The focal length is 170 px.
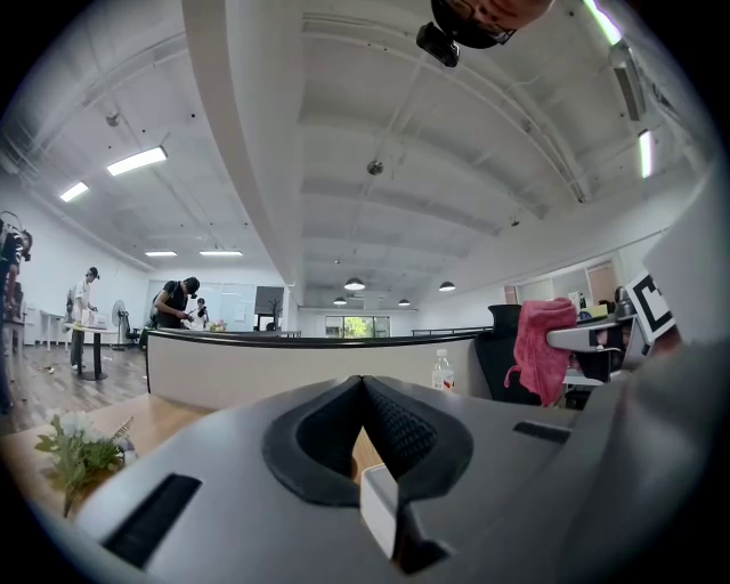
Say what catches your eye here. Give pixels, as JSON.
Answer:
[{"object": "water bottle", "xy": [443, 370]}, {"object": "cloth", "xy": [538, 342]}]

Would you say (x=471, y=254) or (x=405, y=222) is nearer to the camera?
(x=405, y=222)

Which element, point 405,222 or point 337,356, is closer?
point 337,356

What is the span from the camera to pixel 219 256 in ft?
12.491

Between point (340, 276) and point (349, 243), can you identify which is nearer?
point (349, 243)

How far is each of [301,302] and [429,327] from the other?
14.085ft

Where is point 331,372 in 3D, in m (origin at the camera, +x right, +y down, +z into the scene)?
(-0.099, 0.278, 0.568)

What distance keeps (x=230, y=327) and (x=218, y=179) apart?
3412 mm

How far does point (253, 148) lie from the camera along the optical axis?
2.869ft

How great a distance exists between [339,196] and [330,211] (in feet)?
1.475

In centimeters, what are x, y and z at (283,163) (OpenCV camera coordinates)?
(-84.0, -143.5, 154.3)

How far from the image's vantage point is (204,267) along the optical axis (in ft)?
12.964

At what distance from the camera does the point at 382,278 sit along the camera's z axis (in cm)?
592.4

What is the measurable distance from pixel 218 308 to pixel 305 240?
296.1 cm

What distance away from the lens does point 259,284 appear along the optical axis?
14.031 feet

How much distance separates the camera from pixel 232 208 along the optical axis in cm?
269.9

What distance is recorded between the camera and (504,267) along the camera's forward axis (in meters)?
3.800

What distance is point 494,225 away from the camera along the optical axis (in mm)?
3507
